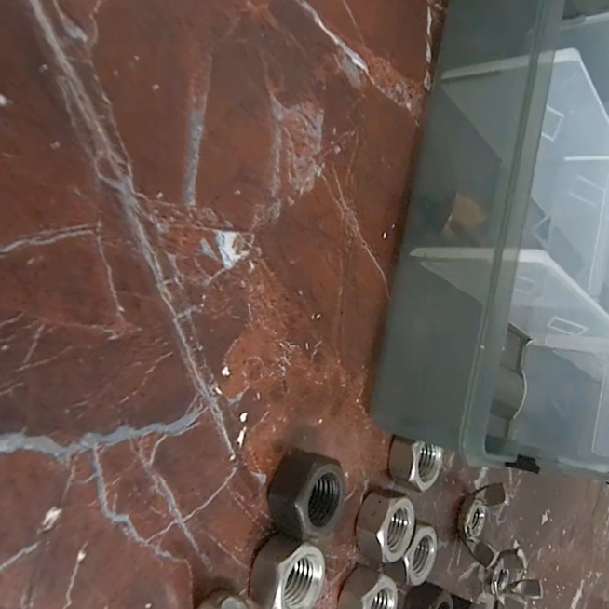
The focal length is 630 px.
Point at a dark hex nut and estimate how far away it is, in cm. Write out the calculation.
Location: (305, 499)
Opposite edges: (292, 535), (320, 456)
Apparent size = √((320 - 292)² + (535 - 456)²) = 84 px
True size ≈ 2.5 cm
Depth = focal length · true size / apparent size = 630 · 2.5 / 84 = 18.8 cm
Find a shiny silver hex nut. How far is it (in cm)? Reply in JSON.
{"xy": [385, 510], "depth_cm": 24.0}
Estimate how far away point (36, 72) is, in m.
0.130
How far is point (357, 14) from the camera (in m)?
0.208
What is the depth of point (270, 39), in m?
0.179
